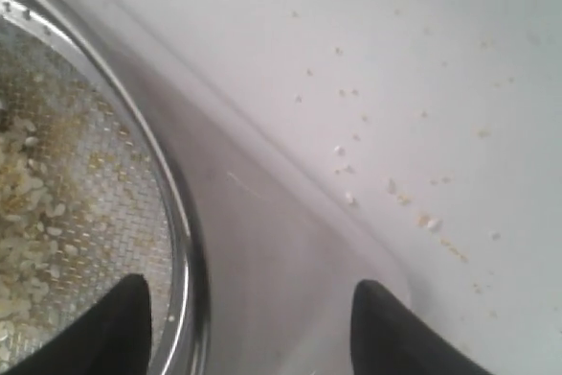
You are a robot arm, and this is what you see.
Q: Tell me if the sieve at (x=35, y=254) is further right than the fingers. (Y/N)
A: N.
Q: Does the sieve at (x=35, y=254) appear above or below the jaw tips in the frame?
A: Above.
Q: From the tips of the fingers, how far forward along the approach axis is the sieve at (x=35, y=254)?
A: Approximately 1.7 inches.
